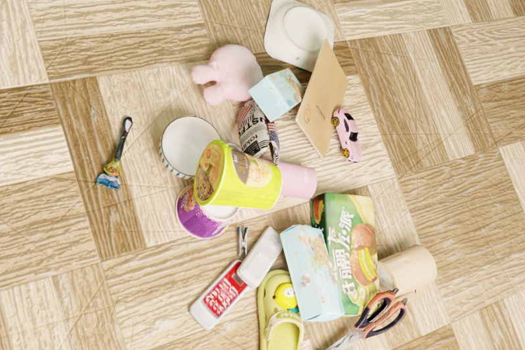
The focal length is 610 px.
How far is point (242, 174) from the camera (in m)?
0.965
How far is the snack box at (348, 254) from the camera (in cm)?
119.6
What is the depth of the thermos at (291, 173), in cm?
117.6
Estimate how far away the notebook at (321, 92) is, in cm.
126.3
